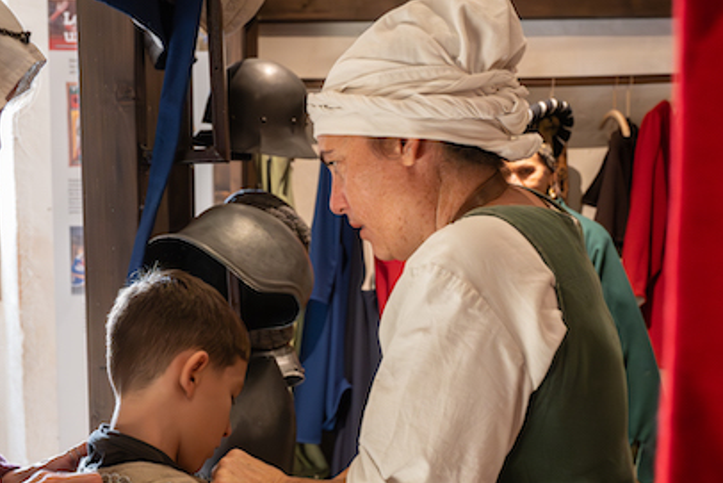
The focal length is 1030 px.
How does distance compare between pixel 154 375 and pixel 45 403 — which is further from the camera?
pixel 45 403

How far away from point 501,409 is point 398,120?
389 mm

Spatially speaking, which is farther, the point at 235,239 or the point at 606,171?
the point at 606,171

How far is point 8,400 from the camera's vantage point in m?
5.15

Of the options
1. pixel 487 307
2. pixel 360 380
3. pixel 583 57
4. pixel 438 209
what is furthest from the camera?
pixel 583 57

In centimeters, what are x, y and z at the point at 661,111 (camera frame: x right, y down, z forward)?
(127, -55, 449)

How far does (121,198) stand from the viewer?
6.77 ft

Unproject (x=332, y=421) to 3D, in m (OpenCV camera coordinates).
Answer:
(-0.11, 0.69, 3.92)

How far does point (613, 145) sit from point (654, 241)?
2.03 feet

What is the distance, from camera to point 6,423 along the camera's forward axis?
5.25 m

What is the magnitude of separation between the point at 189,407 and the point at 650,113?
3.50 m

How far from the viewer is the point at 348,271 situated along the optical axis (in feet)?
12.9

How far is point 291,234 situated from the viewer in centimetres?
204

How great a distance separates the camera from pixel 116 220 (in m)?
2.08

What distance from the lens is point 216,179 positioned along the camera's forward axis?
15.2ft

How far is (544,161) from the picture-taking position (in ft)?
11.3

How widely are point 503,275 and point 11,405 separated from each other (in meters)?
4.45

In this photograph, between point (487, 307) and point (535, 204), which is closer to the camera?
point (487, 307)

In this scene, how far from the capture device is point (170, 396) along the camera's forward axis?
4.59 feet

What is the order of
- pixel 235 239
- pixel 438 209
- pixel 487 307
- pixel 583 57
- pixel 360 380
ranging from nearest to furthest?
pixel 487 307, pixel 438 209, pixel 235 239, pixel 360 380, pixel 583 57

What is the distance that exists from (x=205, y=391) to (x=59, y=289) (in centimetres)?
347

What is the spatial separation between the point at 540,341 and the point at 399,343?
160mm

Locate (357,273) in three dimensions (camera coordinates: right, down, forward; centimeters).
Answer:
(-2, 13, 397)
